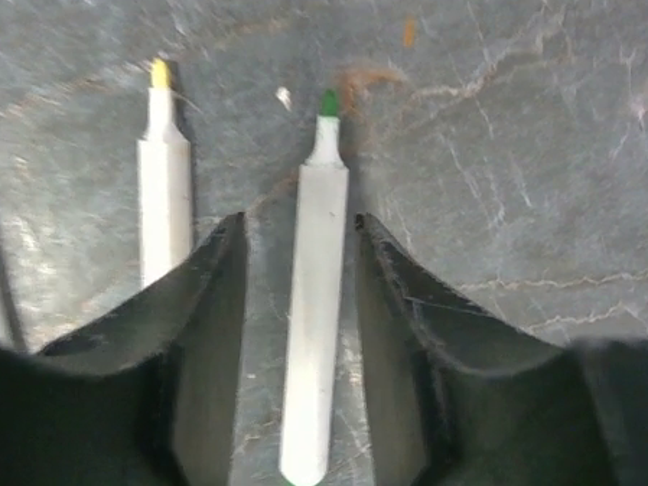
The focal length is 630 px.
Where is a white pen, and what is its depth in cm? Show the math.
Position in the image: (163, 147)
Opposite edges: (139, 174), (190, 172)
Size in pixels = √((190 − 139)² + (174 − 172)²) = 51 px
Actual size ≈ 1.3 cm
Distance from the camera = focal length × actual size / size in pixels = 630 × 1.3 / 51 = 16.1 cm
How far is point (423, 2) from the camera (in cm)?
16.9
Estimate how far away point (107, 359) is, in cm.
6.7
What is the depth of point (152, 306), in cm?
8.9
